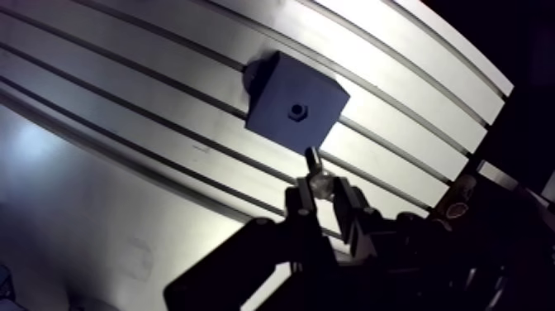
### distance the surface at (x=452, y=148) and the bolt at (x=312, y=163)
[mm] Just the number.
290

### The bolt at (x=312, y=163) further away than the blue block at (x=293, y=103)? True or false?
false

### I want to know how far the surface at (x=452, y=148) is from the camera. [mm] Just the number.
379

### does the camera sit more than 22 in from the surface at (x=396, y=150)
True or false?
false

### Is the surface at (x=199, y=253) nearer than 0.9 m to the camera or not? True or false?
true

